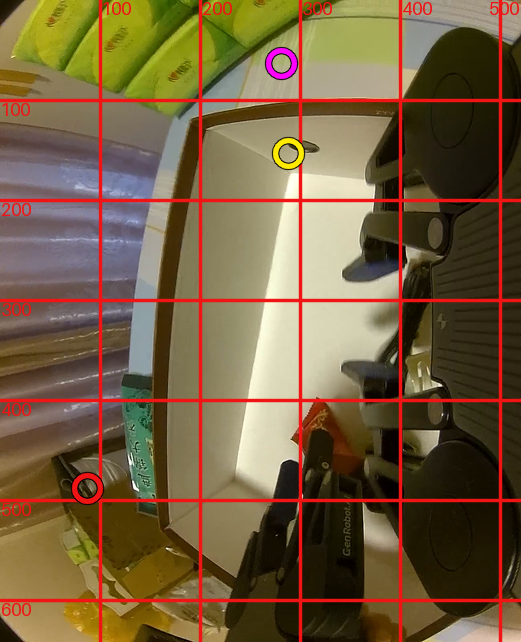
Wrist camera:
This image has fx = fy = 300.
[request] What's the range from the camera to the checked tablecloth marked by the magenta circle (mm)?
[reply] Maybe 229 millimetres.
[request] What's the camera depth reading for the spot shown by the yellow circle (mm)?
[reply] Around 183 millimetres.
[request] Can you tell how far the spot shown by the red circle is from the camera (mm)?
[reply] 916 millimetres.
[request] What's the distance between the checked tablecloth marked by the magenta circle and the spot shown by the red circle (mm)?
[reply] approx 1425 millimetres
